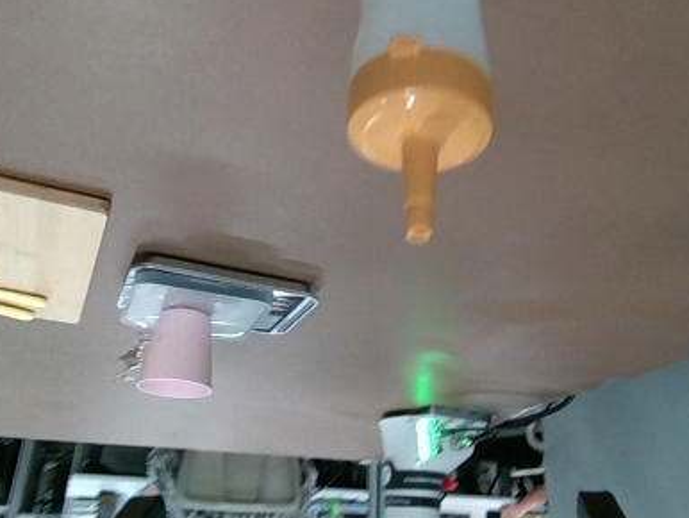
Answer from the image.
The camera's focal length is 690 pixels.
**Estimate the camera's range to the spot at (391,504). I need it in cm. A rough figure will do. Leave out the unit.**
135

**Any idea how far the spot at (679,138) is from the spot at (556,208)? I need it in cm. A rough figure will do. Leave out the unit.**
14

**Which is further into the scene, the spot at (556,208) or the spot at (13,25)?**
spot at (556,208)

